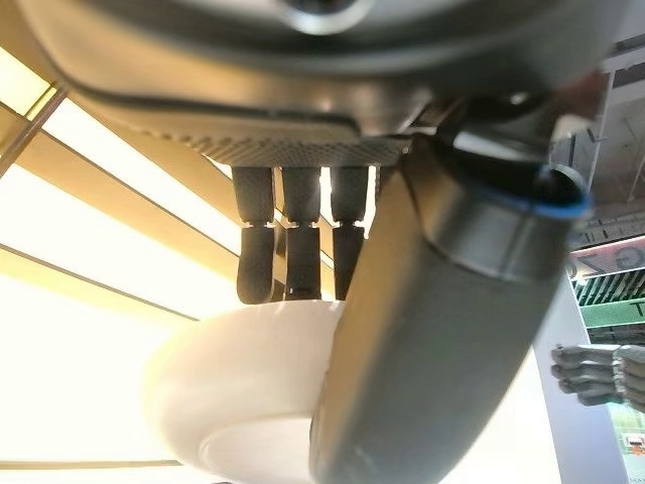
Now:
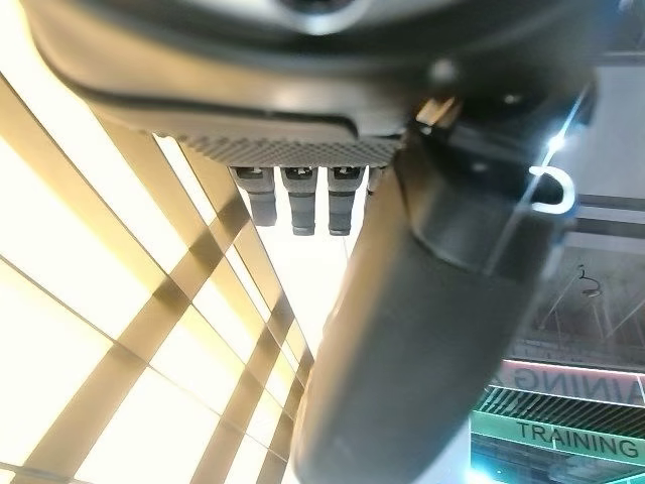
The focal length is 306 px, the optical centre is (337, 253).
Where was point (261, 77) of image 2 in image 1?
on the gripper
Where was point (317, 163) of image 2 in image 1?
on the gripper
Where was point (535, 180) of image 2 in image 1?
on the gripper
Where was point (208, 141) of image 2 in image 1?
on the gripper
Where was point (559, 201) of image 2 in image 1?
on the gripper
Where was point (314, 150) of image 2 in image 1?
on the gripper
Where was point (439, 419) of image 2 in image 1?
on the gripper
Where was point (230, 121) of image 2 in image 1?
on the gripper
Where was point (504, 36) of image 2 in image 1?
on the gripper
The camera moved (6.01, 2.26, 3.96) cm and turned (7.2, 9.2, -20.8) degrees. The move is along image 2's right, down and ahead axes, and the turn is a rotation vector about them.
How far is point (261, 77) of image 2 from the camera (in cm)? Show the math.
In image 1: it moves with the camera, so can't triangulate
Estimated depth ≈ 4.8 cm
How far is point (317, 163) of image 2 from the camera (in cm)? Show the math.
In image 1: it moves with the camera, so can't triangulate
Estimated depth ≈ 8.2 cm
